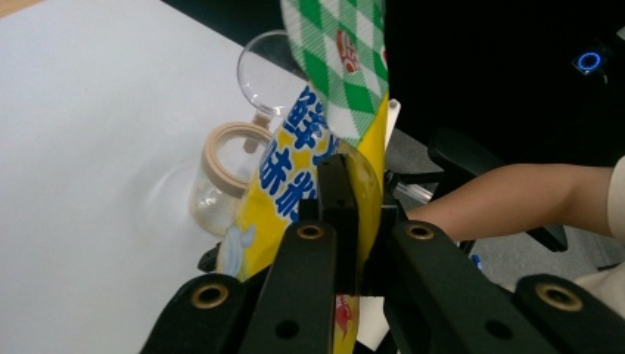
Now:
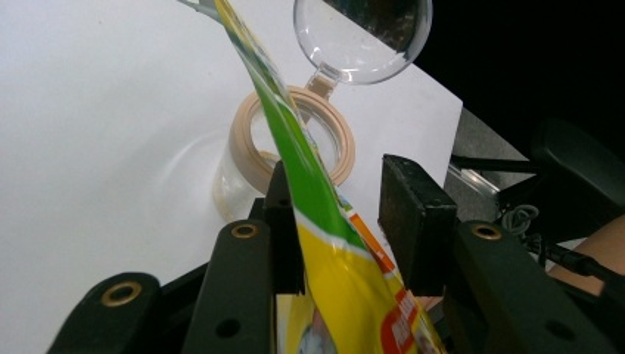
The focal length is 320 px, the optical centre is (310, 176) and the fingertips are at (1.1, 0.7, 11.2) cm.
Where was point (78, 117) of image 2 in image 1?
[78, 161]
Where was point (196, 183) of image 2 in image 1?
[176, 203]
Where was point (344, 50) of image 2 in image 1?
[275, 95]
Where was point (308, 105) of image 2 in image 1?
[255, 134]
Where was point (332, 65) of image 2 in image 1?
[267, 105]
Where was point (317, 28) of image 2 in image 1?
[255, 82]
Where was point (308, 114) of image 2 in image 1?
[257, 141]
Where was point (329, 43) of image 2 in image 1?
[265, 91]
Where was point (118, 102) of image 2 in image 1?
[108, 148]
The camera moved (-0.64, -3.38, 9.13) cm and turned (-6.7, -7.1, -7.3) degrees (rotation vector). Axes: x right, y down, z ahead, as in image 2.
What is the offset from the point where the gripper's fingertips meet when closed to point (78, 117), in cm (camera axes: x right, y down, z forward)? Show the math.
Same point in image 1: (78, 161)
Lens distortion: small
Without the rotation = (78, 161) rotated by (6.7, 7.1, 7.3) degrees = (136, 100)
Disparity in x = 136 - 78 = 58 px
Pixels from centre = 136 - 310 = -174 px
Depth = (focal length * move right - pixels from centre * move ahead) / disparity = (320 * (-0.64) - (-174) * 9.13) / 58 = (-204.8 - (-1588.62)) / 58 = 1383.82 / 58 = 23.9 cm
Right of the camera ~ -17.6 cm
Down from the camera ~ -4.4 cm
Offset = (right, down, depth) - fingertips = (-17.6, -4.4, 23.9) - (1.1, 0.7, 11.2) = (-18.7, -5.1, 12.7) cm
Between the fingers? no
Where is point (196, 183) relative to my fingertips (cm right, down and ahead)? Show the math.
Same point in image 1: (176, 203)
Lens distortion: small
Without the rotation = (176, 203) rotated by (6.7, 7.1, 7.3) degrees = (221, 151)
Disparity in y = 151 - 183 = -32 px
Pixels from centre = 151 - 176 = -25 px
Depth = (focal length * move down - pixels from centre * move ahead) / disparity = (320 * (-3.38) - (-25) * 9.13) / (-32) = (-1081.6 - (-228.25)) / (-32) = -853.35 / (-32) = 26.7 cm
Right of the camera = (x - centre x) * depth / focal length = (196 - 310) * 26.7 / 320 = -9.5 cm
Down from the camera = (y - centre y) * depth / focal length = (183 - 176) * 26.7 / 320 = 0.6 cm
Offset = (right, down, depth) - fingertips = (-9.5, 0.6, 26.7) - (1.1, 0.7, 11.2) = (-10.6, -0.1, 15.5) cm
Between the fingers? no
